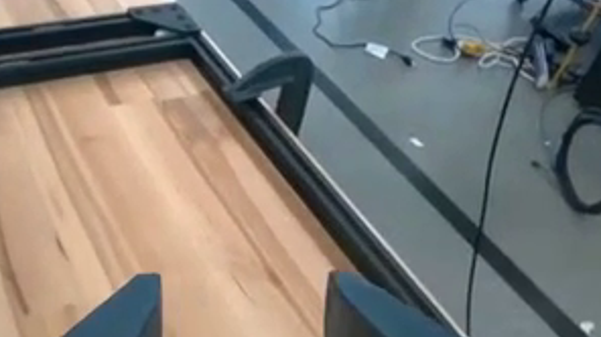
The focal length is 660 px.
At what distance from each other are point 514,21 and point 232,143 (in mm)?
2729

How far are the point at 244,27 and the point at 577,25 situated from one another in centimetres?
131.8

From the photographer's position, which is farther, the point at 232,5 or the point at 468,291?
the point at 232,5

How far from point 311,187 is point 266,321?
5.42 inches

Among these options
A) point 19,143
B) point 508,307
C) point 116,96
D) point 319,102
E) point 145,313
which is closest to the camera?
point 145,313

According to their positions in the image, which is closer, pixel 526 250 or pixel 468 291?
pixel 468 291

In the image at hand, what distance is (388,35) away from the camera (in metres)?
2.76

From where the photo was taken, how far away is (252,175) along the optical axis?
0.57m

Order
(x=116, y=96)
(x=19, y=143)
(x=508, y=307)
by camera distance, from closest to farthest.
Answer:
1. (x=19, y=143)
2. (x=116, y=96)
3. (x=508, y=307)

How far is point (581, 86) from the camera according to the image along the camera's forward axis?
2.58m

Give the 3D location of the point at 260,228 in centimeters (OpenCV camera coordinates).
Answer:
(-3.3, 4.8, 52.8)

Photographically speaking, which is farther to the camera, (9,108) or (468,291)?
(468,291)

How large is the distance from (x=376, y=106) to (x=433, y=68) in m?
0.42

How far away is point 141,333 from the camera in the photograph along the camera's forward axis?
0.252 ft

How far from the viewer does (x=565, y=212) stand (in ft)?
6.94

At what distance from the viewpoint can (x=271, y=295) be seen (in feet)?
1.57

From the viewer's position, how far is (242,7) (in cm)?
270.5

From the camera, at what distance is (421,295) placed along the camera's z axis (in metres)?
0.49

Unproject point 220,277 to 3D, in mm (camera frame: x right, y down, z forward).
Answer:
(-60, 80, 481)

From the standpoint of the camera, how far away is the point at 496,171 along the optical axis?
7.234ft

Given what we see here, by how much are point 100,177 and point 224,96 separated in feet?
0.54

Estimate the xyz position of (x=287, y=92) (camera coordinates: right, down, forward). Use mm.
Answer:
(-16, -76, 670)

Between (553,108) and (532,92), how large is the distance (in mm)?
106
